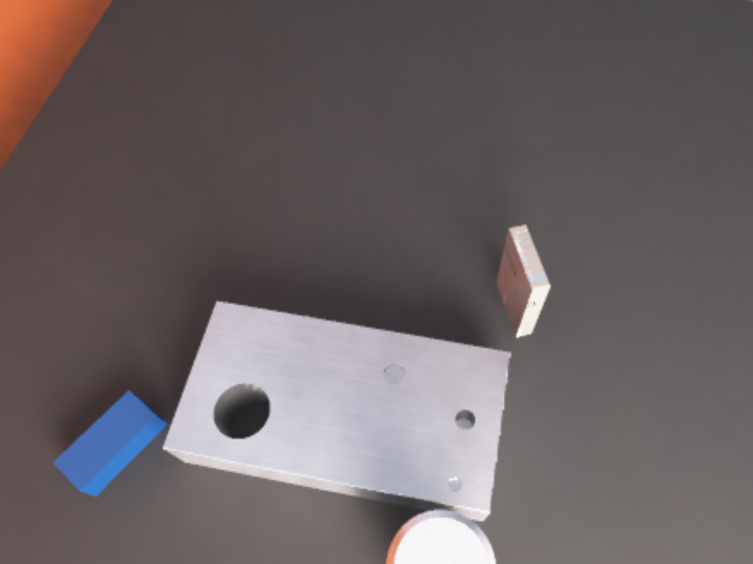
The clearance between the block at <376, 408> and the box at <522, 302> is 31 millimeters.
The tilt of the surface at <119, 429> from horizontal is 0 deg.
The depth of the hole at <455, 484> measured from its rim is 3 millimeters.
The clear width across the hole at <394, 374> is 15 millimeters.
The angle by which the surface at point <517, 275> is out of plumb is 1 deg.
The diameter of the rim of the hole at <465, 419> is 13 millimeters.
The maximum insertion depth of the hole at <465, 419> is 22 millimeters.
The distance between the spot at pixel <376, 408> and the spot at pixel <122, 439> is 179 millimeters.
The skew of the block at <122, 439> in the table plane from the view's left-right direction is 49 deg.
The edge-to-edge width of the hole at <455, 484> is 9 millimeters.
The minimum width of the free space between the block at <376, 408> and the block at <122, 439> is 22 millimeters.
